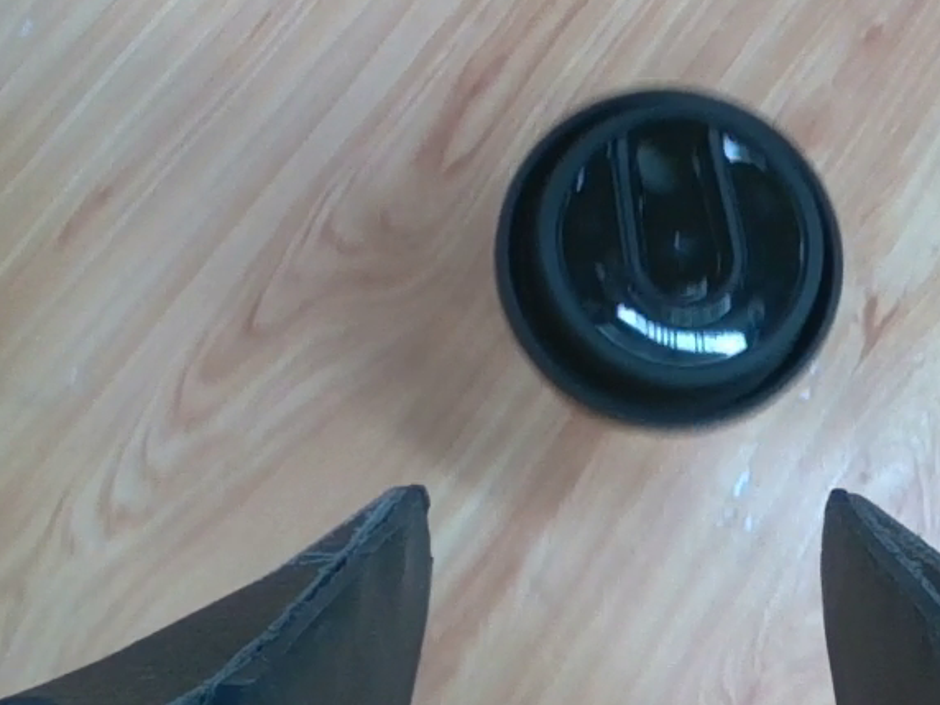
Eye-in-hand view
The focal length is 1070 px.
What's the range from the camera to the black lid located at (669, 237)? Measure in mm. 257 mm
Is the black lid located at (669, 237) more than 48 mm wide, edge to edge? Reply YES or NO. YES
